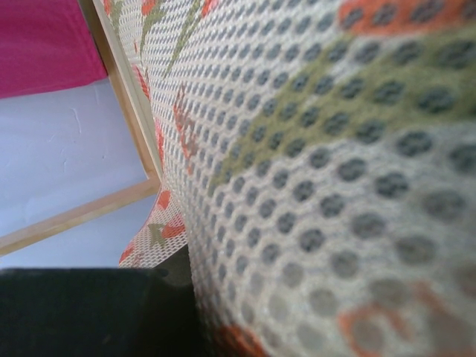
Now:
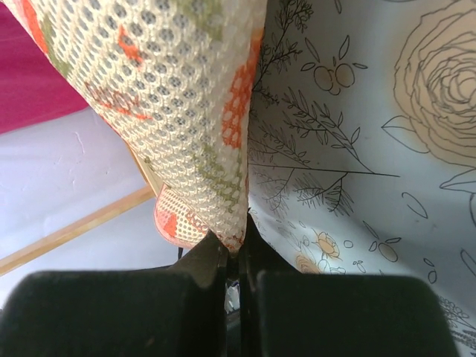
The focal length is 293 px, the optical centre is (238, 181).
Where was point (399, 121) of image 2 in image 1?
out of view
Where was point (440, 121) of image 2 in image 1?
out of view
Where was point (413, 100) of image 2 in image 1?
out of view
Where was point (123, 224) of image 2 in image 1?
[115, 214]
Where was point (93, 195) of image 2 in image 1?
[85, 180]
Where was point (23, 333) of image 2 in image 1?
on the gripper
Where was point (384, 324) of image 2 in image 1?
on the gripper
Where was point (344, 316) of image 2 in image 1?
on the gripper
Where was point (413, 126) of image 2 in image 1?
out of view
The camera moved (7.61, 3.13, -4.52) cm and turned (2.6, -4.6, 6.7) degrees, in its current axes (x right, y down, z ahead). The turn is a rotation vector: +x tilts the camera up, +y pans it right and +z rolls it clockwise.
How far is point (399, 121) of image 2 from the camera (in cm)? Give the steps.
Same point in image 1: out of view, so can't triangulate
Depth by eye ~ 8.8 cm
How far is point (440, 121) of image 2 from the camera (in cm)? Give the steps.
Same point in image 1: out of view, so can't triangulate
Depth by eye ~ 7.7 cm
